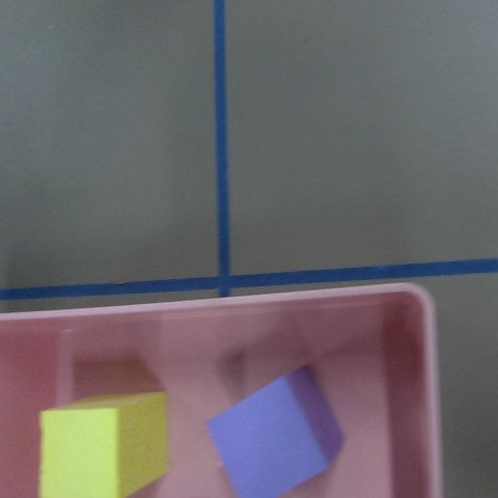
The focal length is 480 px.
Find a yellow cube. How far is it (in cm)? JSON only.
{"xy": [104, 443], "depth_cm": 32.1}
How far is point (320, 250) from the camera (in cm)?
36.5
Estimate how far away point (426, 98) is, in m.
0.36
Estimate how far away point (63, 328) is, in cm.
40.0
